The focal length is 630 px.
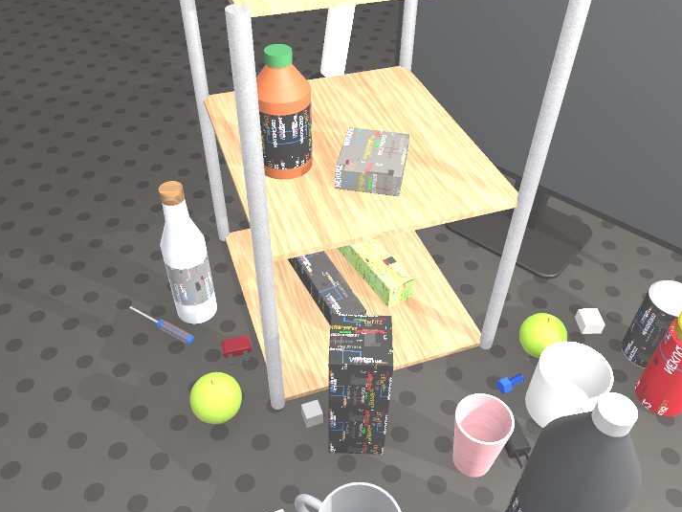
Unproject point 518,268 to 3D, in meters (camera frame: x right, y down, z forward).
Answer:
(0.295, 0.021, 1.034)

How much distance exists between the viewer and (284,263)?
3.361 feet

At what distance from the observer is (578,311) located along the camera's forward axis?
944mm

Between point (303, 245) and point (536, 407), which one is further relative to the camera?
point (536, 407)

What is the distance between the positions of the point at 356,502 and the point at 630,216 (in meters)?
0.590

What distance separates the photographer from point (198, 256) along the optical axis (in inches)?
33.86

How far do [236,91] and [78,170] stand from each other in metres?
0.817

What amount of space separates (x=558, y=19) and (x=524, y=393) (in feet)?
1.689

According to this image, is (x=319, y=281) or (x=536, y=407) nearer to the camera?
(x=536, y=407)

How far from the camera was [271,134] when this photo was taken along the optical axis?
71.4 cm

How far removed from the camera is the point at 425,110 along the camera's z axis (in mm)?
876

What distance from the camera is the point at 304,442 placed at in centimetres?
79.8

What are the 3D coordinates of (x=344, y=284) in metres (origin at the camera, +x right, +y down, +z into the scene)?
(0.006, 0.043, 0.939)

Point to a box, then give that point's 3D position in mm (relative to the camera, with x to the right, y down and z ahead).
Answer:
(359,383), at (20, 139, 682)

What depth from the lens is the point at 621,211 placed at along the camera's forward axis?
947mm

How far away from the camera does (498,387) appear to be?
33.70 inches

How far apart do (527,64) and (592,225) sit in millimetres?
345
